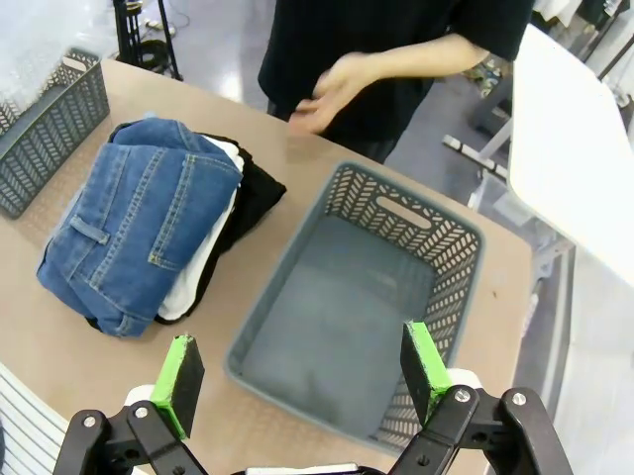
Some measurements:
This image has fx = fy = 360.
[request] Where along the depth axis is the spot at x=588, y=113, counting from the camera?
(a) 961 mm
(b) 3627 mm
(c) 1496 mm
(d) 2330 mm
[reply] a
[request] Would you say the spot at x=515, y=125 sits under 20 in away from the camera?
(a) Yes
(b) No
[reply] b
